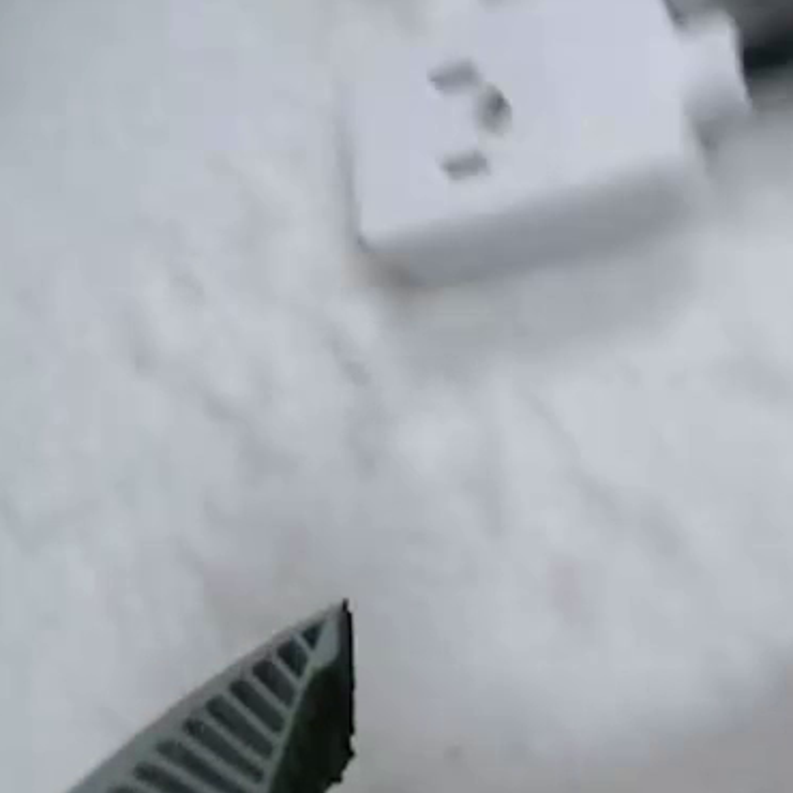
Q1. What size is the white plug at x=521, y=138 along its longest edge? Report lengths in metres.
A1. 0.057

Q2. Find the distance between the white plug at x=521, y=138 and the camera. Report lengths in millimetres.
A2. 134

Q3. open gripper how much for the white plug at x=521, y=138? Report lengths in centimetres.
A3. 3.5

